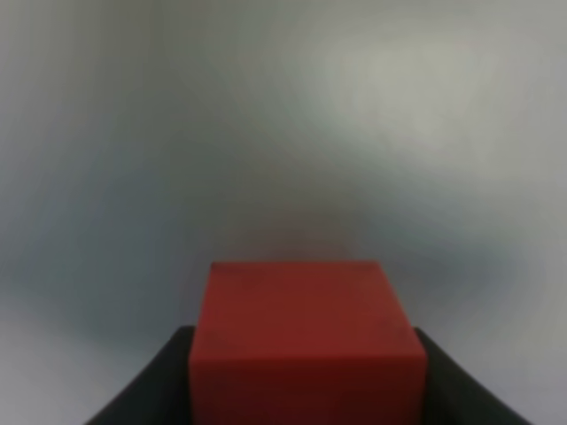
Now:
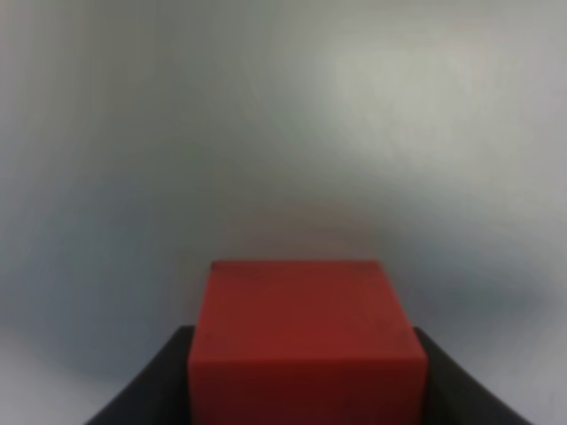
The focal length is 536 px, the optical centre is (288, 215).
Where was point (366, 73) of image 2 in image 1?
[353, 62]
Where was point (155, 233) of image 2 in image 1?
[168, 205]
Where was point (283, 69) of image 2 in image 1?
[281, 59]
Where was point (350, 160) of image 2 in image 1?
[340, 140]
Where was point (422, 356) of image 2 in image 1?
on the gripper
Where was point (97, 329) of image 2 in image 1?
[116, 292]
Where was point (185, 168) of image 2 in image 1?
[195, 147]
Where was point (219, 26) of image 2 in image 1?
[225, 21]
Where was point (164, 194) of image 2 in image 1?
[176, 170]
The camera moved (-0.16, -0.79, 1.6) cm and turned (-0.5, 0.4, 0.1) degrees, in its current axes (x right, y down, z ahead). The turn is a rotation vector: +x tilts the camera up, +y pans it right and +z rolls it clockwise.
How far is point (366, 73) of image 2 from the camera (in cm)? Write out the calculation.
In image 1: (353, 62)
Lens distortion: small
Corrected for the turn = (353, 62) rotated by (0.5, -0.4, -0.1) degrees = (349, 57)
Shift in x = 349 - 366 = -17 px
Pixels from centre = 349 - 288 = 61 px
Depth = (focal length * move right - pixels from centre * move ahead) / shift = (536 * (-0.16) - 61 * 1.6) / (-17) = (-85.76 - 97.6) / (-17) = -183.36 / (-17) = 10.8 cm
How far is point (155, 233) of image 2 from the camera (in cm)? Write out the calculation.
In image 1: (168, 205)
Lens distortion: small
Corrected for the turn = (168, 205) rotated by (0.5, -0.4, -0.1) degrees = (164, 201)
Shift in y = 201 - 233 = -32 px
Pixels from centre = 201 - 215 = -14 px
Depth = (focal length * move down - pixels from centre * move ahead) / shift = (536 * (-0.79) - (-14) * 1.6) / (-32) = (-423.44 - (-22.4)) / (-32) = -401.04 / (-32) = 12.5 cm
